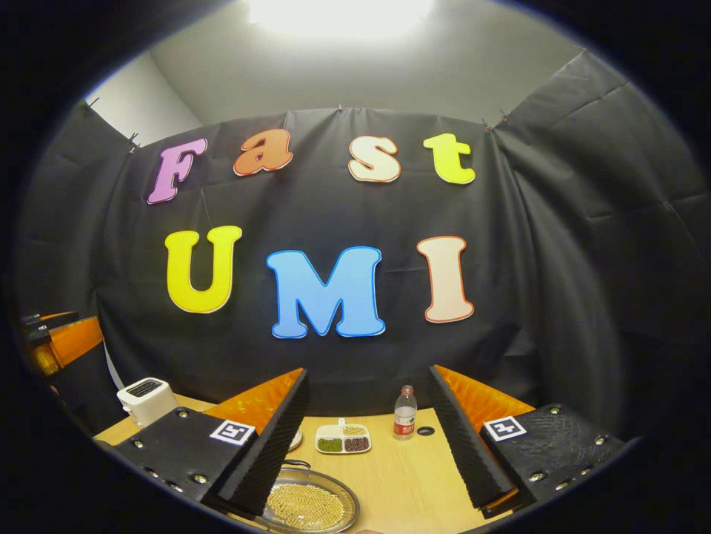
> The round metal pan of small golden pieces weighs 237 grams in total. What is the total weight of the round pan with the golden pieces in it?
It weighs 237 grams in total.
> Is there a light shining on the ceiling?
Yes, there is.
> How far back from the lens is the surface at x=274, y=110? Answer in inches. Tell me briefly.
The surface at x=274, y=110 has a depth from the camera of 35.9 inches.
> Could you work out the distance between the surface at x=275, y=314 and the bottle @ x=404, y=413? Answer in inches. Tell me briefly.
The 3D distance between the surface at x=275, y=314 and the bottle @ x=404, y=413 comes to 19.6 inches.
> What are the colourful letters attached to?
The black cloth backdrop.
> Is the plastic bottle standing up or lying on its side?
The bottle is standing upright.
